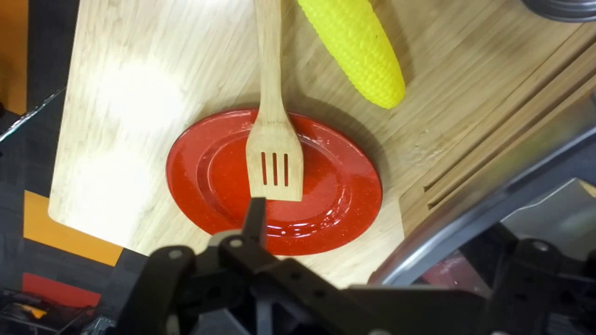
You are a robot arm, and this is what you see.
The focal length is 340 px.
Q: Could you estimate how far point <61, 308> is from the camera? Reply in plain English.
A: Point <61, 308> sits about 2.71m away.
Q: Compare point <30, 141> with point <216, 32>: which one is closer to the camera? Reply in plain English.
A: Going with point <216, 32>.
Q: What is the Euclidean distance between point <61, 308> and point <16, 217>? Reply in plain English.
A: Somewhere around 1.17m.
Q: Depth to point <574, 92>, please. Reply in plain English.
A: Around 0.26m.
Q: Of point <16, 217> and point <180, 60>, which is a longer way from the camera? Reply in plain English.
A: Looks like point <16, 217>.
Q: I'd like the distance from the camera to point <27, 164>. Reply in plain English.
A: Close to 1.62m.
